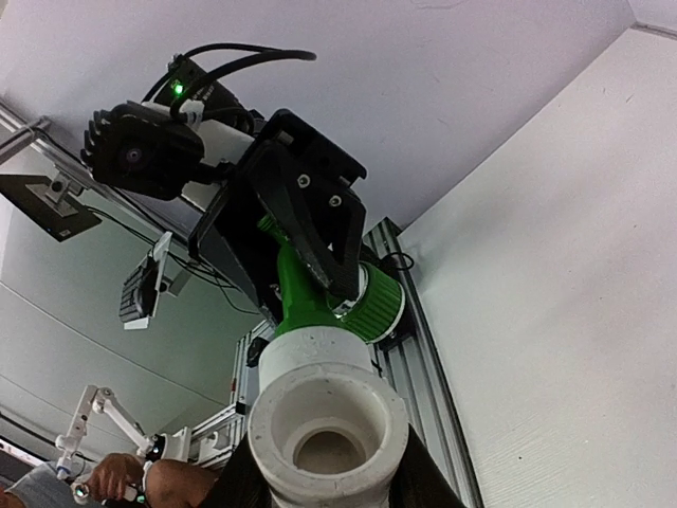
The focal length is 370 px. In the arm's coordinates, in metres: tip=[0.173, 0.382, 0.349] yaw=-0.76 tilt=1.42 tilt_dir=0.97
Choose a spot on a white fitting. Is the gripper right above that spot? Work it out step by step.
White fitting: pixel (328, 423)
Where the gripper would land: (338, 437)
Error right in the image ≈ 0.006 m, after correcting for the viewing angle (in raw pixels, the point is left of the landing spot)
Error up in the image ≈ -0.001 m
Image right, in the arm's axes = (cos(yaw), sin(yaw)) = (cos(-0.76), sin(-0.76)) = (0.725, -0.689)
Image up, in the arm's axes = (-sin(yaw), cos(yaw)) = (0.689, 0.725)
Move = error right * image right + error up * image up = 0.006 * (0.725, -0.689) + (-0.001) * (0.689, 0.725) = (0.004, -0.005) m
Goal = tip + move = (0.173, 0.382) + (0.004, -0.005) = (0.177, 0.377) m
Distance to move = sqrt(0.004^2 + (-0.005)^2) = 0.006 m
Lined up (within 0.02 m)? 0.006 < 0.02, so yes
